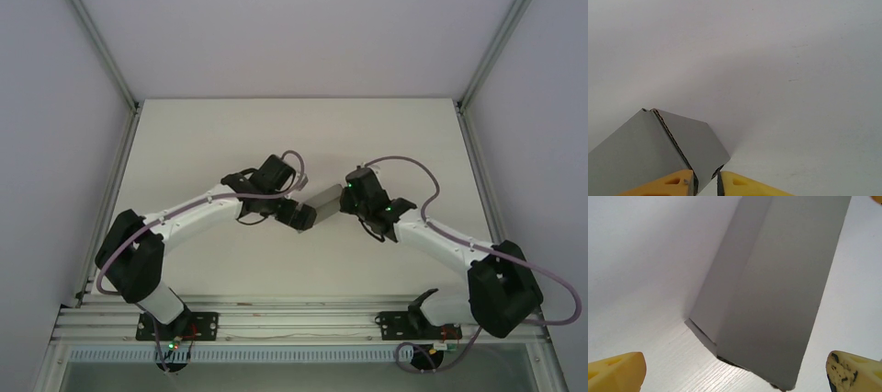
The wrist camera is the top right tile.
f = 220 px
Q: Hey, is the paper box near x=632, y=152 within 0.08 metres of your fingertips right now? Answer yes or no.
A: yes
